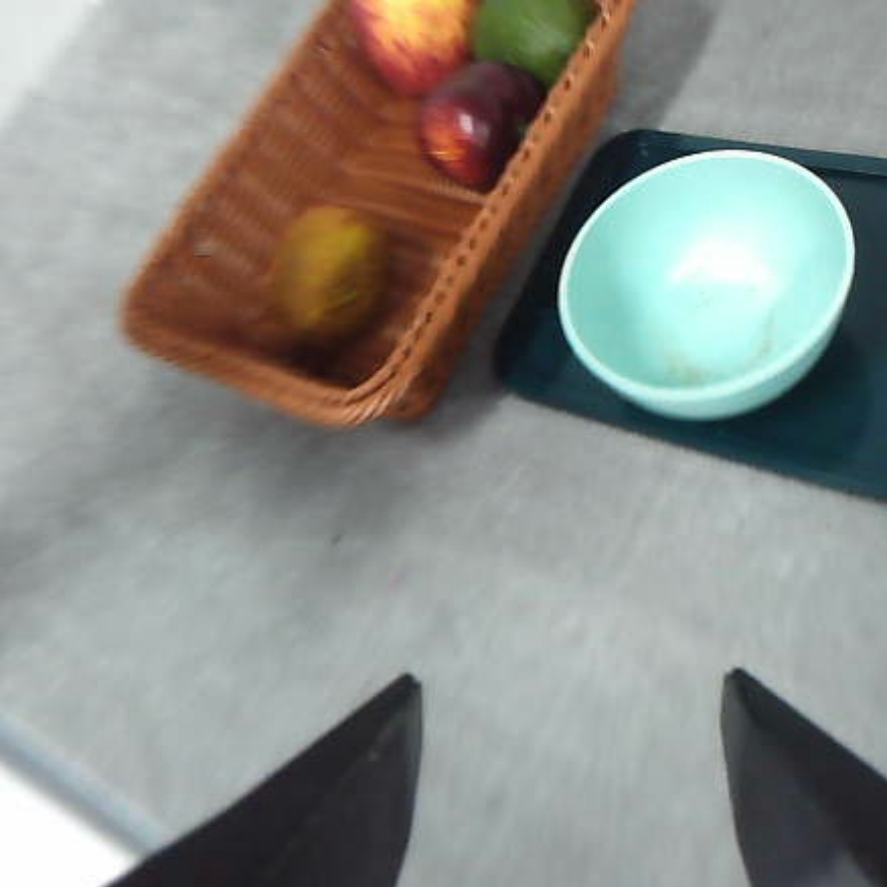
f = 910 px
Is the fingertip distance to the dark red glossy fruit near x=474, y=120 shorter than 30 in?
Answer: yes
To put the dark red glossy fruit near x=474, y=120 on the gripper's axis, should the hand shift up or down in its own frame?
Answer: up
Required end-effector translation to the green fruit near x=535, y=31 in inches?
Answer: left 0.6 / up 4.6 / forward 16.2
